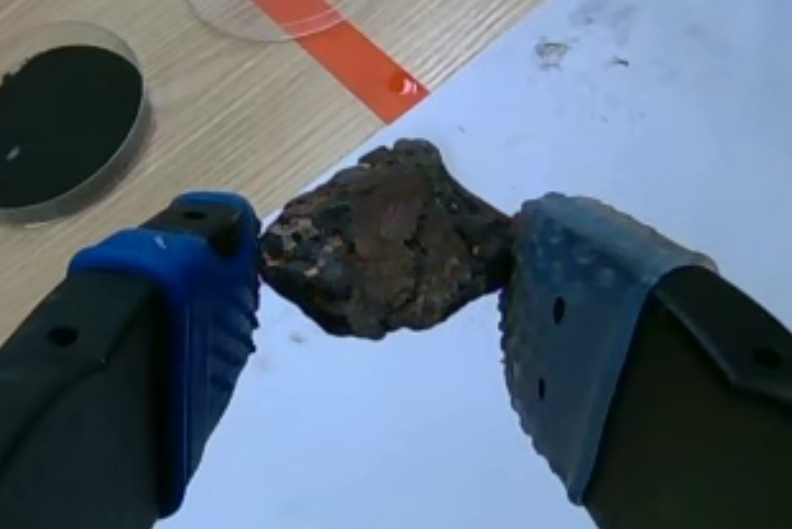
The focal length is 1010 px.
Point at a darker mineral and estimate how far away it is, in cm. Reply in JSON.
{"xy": [389, 246], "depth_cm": 14.4}
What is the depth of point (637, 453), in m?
0.115
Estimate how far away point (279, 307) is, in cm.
32.9
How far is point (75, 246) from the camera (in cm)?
36.2
